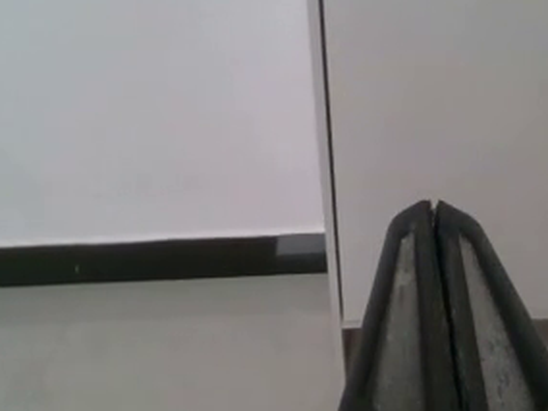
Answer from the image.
- Which is closer: the spot at <51, 105>, the spot at <458, 136>?
- the spot at <458, 136>
- What is the depth separation between the spot at <464, 66> and the spot at <361, 232>, the farther of the two?
- 9.2 cm
- distance camera the spot at <103, 14>
- 75.4 cm
